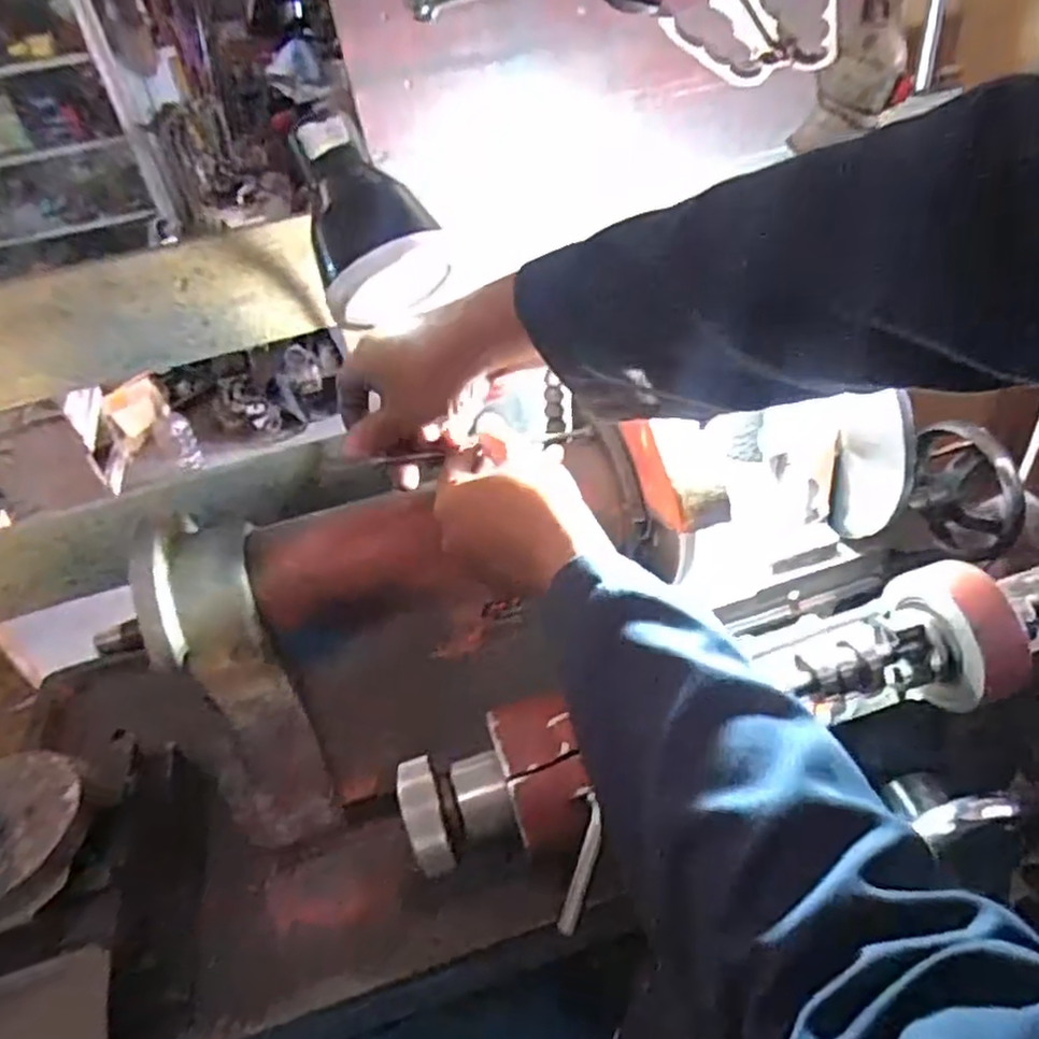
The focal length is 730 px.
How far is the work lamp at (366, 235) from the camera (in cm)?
44.4
